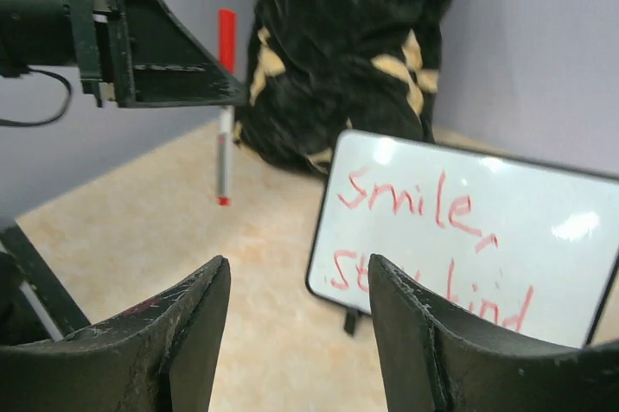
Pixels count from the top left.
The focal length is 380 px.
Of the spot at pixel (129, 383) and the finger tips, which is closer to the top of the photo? the finger tips
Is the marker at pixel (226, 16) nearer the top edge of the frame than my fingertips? yes
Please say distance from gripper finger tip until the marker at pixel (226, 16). roughly 7.4 in
